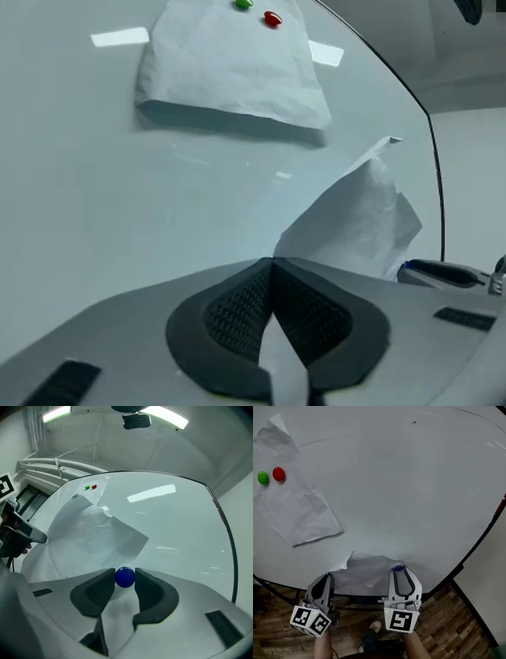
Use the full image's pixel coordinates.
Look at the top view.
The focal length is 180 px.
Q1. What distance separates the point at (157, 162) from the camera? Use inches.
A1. Roughly 5.2 in

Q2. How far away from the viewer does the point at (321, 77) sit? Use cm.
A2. Roughly 21.2 cm

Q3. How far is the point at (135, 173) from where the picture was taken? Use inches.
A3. Roughly 4.9 in

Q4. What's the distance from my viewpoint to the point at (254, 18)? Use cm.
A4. Roughly 17.6 cm

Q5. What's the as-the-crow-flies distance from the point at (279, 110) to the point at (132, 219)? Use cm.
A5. Roughly 16.0 cm

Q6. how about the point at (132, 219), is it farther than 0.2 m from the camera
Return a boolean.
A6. False

